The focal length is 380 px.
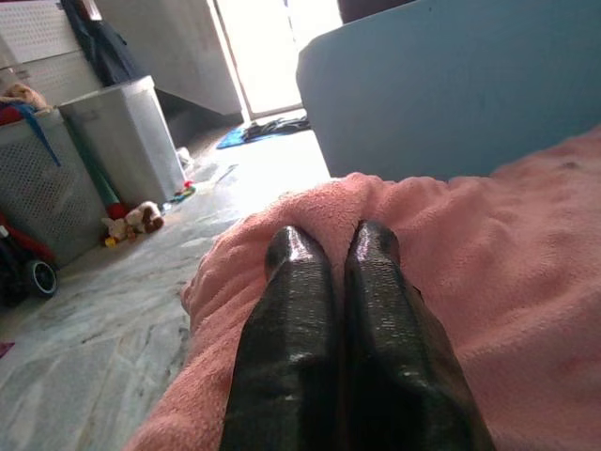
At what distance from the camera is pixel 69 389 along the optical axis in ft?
3.176

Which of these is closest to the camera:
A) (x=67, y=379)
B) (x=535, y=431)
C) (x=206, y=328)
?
(x=535, y=431)

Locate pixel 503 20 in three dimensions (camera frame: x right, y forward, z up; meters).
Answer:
(0.179, 0.337, 0.183)

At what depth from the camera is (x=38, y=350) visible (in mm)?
1133

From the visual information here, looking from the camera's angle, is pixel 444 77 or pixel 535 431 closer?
pixel 535 431

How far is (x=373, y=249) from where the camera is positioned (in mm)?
81

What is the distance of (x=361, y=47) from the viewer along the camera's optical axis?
0.354 meters

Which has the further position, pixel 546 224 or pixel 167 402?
pixel 546 224

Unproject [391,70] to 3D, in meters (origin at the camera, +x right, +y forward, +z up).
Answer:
(0.083, 0.358, 0.146)

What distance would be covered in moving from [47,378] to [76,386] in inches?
4.82

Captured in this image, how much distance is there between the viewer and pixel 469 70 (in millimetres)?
354

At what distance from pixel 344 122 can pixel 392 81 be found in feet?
0.195

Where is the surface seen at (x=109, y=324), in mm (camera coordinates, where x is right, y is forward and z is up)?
(-587, 1153, -299)

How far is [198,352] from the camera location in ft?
0.349

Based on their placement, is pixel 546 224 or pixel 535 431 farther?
pixel 546 224

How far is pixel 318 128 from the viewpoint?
1.257 ft

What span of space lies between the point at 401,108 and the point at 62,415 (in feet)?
3.363

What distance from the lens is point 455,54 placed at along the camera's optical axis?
350mm

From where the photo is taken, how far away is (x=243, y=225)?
127mm

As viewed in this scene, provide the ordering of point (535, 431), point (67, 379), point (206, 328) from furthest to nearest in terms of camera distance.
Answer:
point (67, 379)
point (206, 328)
point (535, 431)

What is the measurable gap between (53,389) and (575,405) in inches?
47.53

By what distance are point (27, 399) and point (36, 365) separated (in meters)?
0.124

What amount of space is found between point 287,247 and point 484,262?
58 millimetres
